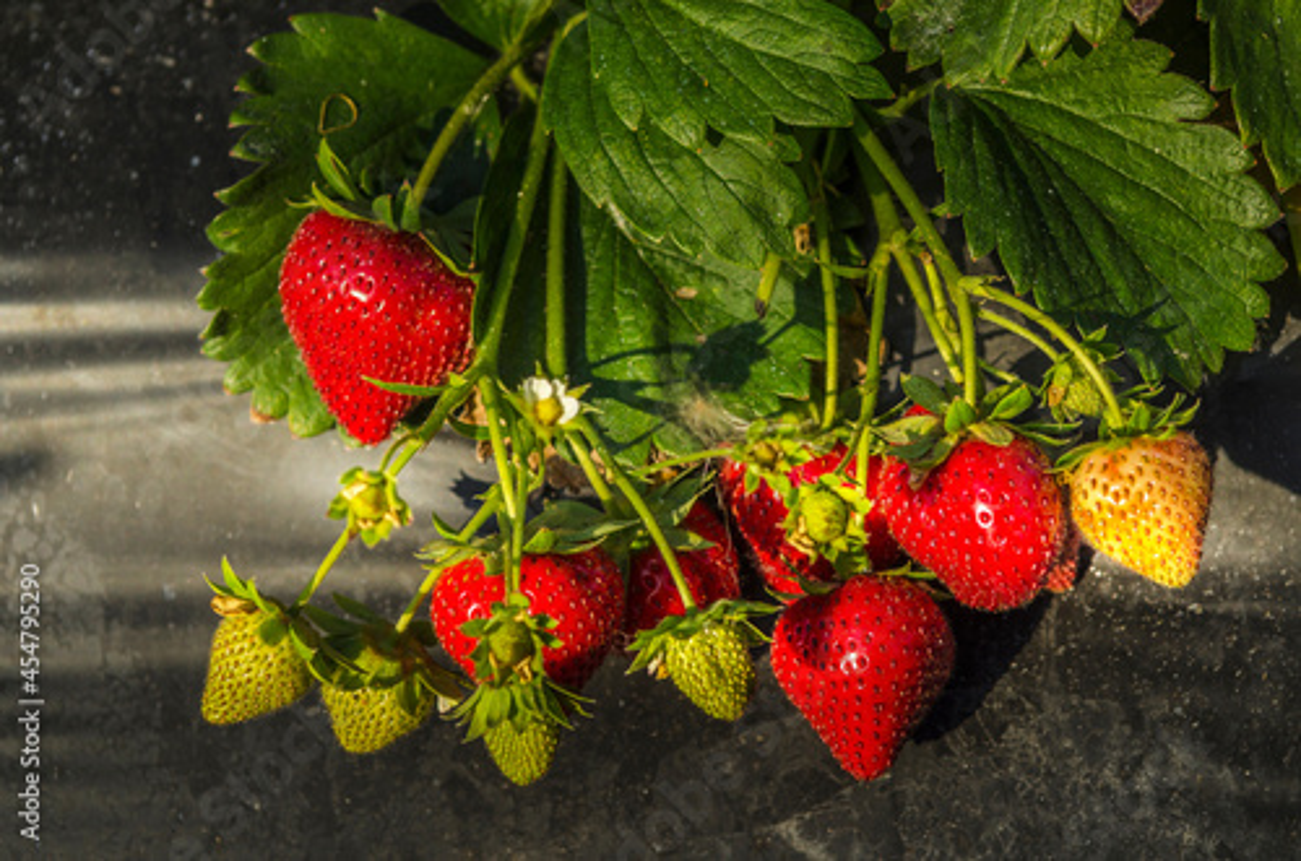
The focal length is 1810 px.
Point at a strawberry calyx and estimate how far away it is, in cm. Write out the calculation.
Location: (961, 425)
Opposite edges: (878, 433), (1073, 425)
Size in the image = √((1073 − 878)² + (433 − 425)²) = 195 px
Actual size ≈ 3.4 cm
Depth = focal length × actual size ÷ size in the image = 1810 × 3.4 ÷ 195 = 31.6 cm
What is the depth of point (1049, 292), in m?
0.330
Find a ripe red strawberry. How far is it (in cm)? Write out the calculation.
Location: (373, 318)
Opposite edges: (323, 211), (409, 409)
Size in the image = √((409 − 323)² + (409 − 211)²) = 216 px
Actual size ≈ 3.9 cm
Depth = focal length × actual size ÷ size in the image = 1810 × 3.9 ÷ 216 = 32.7 cm
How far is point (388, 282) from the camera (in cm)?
32.5
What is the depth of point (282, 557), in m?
0.396
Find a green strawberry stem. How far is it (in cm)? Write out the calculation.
Location: (495, 310)
Opposite edges: (394, 474), (550, 139)
Size in the image = √((550 − 394)² + (474 − 139)²) = 370 px
Actual size ≈ 6.5 cm
Depth = focal length × actual size ÷ size in the image = 1810 × 6.5 ÷ 370 = 31.8 cm
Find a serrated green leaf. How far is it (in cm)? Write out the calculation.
Location: (287, 170)
Opposite edges: (230, 388), (381, 14)
Size in the image = √((381 − 230)² + (388 − 14)²) = 403 px
Actual size ≈ 7.9 cm
Depth = focal length × actual size ÷ size in the image = 1810 × 7.9 ÷ 403 = 35.5 cm
